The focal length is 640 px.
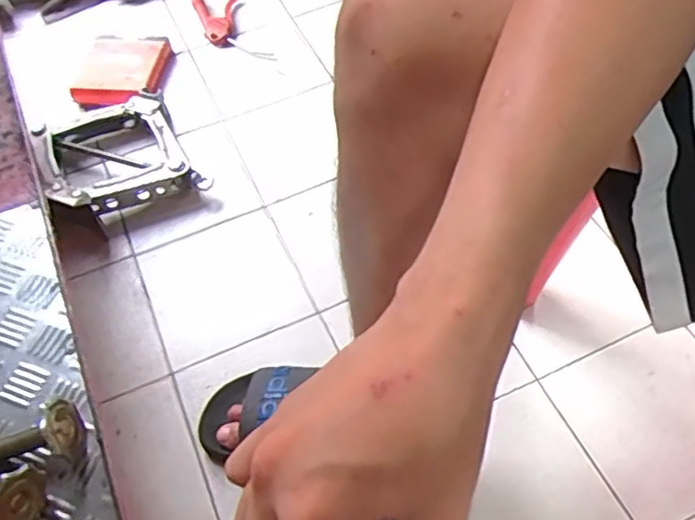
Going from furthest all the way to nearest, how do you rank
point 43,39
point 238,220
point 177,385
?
point 43,39, point 238,220, point 177,385

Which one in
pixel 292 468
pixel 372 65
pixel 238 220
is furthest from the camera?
pixel 238 220

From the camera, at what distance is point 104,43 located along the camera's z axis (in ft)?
3.473

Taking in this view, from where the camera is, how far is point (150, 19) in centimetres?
108.7

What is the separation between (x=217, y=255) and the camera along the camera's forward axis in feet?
2.898

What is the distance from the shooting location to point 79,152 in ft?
3.104

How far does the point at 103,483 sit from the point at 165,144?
1.753 ft

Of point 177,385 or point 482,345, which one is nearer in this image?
point 482,345

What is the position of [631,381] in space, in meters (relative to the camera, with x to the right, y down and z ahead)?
(0.331, 0.142, 0.744)

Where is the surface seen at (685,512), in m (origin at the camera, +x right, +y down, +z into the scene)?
(0.354, 0.264, 0.668)

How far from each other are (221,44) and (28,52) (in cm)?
31.0

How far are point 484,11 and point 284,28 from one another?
0.857 meters

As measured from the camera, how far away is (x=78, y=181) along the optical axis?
90.8cm

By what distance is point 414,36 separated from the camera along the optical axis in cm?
33.1

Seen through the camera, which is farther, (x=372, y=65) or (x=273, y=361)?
(x=273, y=361)

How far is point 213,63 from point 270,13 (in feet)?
0.502

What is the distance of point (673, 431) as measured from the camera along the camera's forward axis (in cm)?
71.7

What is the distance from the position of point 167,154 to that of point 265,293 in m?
0.255

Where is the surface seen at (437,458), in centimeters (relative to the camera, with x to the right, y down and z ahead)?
(3.2, 7.1, 22.9)

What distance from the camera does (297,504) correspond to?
0.222 metres

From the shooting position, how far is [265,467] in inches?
9.16

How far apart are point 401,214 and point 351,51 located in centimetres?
11.2

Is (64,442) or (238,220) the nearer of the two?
(64,442)
